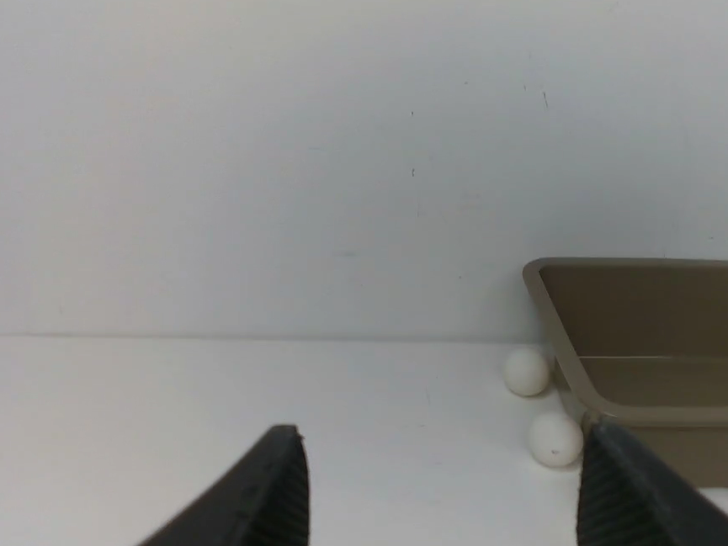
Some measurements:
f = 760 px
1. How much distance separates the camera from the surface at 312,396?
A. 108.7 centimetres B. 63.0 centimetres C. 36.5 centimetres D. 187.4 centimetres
B
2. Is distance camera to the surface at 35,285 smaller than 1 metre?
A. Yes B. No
A
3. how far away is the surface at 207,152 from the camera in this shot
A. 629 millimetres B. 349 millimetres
A
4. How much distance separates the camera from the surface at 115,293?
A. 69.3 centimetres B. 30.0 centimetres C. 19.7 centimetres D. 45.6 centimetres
A
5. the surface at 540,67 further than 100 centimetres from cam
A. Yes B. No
B
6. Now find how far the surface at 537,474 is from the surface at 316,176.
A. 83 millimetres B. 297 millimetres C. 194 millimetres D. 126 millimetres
B
